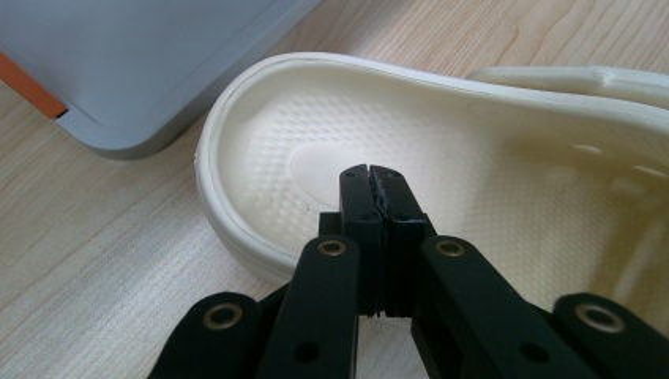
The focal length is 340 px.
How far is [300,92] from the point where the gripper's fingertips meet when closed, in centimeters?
4.8

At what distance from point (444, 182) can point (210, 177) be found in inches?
3.88

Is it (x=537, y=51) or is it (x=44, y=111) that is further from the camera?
(x=537, y=51)

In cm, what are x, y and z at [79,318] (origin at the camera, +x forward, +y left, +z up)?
(12.6, 9.4, -4.8)

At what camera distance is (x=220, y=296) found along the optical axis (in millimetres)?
63

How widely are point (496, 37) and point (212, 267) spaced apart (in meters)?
0.195

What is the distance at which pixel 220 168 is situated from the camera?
0.379 ft

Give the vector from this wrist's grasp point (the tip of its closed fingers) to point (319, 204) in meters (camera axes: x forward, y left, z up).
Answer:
(0.022, 0.016, -0.004)

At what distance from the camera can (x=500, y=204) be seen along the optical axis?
0.159 meters

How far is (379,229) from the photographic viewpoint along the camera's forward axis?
0.265 ft

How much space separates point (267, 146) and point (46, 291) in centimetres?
9.8

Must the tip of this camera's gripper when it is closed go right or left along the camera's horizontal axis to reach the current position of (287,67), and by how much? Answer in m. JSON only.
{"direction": "left", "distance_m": 0.026}

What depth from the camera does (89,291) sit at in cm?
12.8

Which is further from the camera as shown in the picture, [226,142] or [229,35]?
[229,35]

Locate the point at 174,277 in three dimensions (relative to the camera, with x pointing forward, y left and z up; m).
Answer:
(0.135, 0.063, -0.035)

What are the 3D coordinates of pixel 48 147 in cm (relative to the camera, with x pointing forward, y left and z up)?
(13.9, 11.7, 1.7)

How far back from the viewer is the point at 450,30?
19.1cm

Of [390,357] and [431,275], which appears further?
[390,357]

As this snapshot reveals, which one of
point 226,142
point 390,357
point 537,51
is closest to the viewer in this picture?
point 226,142

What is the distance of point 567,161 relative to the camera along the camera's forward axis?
15.3 cm

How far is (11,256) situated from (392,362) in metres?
0.152

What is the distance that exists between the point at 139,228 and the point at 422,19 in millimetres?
176

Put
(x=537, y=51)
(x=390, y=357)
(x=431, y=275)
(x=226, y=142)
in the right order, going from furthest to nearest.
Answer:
(x=537, y=51)
(x=390, y=357)
(x=226, y=142)
(x=431, y=275)

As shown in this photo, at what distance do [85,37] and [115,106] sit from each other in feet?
0.119

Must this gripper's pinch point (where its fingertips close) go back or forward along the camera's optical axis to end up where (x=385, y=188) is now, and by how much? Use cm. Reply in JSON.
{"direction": "back", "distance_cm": 1.8}

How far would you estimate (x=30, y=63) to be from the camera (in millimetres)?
138

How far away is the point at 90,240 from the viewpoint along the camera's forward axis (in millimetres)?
133
